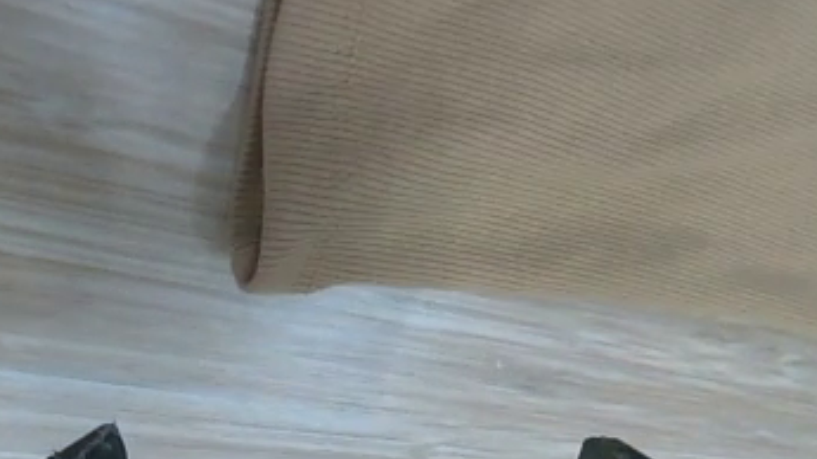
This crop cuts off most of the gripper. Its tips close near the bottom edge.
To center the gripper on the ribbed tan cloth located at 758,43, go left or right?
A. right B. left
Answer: A
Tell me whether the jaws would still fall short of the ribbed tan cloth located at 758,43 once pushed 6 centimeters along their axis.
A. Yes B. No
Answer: A
